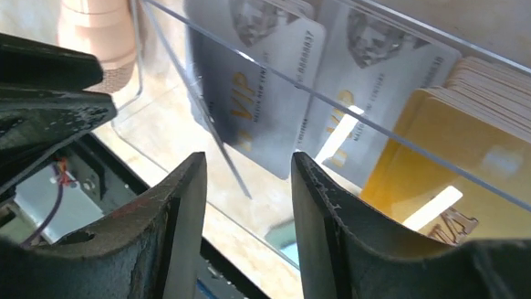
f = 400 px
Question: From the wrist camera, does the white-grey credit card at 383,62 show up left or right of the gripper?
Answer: right

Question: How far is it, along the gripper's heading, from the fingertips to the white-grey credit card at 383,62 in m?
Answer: 0.030 m

